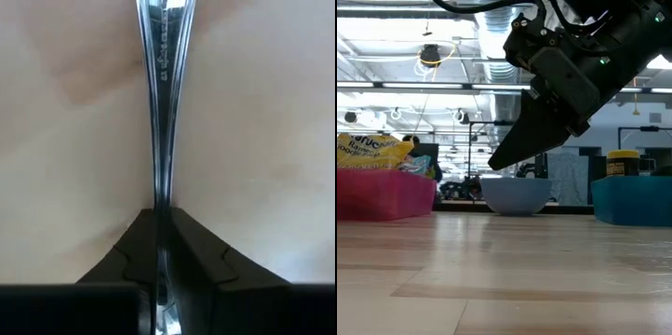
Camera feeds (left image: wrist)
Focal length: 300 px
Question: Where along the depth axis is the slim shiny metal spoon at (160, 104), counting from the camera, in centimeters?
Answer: 9.5 centimeters.

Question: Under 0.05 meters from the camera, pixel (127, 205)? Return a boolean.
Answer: False

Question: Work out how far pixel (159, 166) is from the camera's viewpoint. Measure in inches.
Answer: 4.1 inches.

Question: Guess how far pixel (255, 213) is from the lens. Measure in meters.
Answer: 0.114 meters.

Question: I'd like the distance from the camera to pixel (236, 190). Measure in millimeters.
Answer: 110 millimeters.

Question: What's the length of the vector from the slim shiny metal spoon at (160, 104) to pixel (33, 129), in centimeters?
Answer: 4.2 centimeters.

